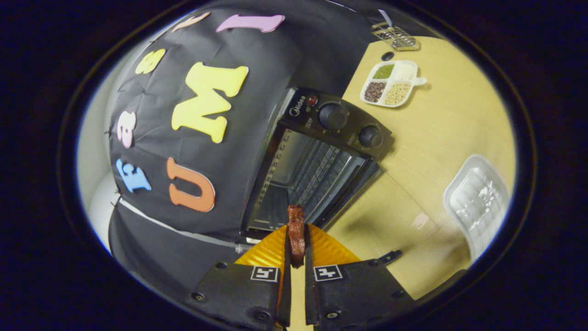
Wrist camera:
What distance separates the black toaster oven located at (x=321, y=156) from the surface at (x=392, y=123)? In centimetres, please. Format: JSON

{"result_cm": 19.6}

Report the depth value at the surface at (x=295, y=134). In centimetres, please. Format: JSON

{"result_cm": 19.9}

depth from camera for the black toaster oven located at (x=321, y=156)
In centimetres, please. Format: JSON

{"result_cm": 36.6}

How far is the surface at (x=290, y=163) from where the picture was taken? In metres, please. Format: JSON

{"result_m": 0.490}

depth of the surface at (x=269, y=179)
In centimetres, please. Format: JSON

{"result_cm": 22.2}

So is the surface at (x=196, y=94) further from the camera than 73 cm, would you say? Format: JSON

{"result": false}

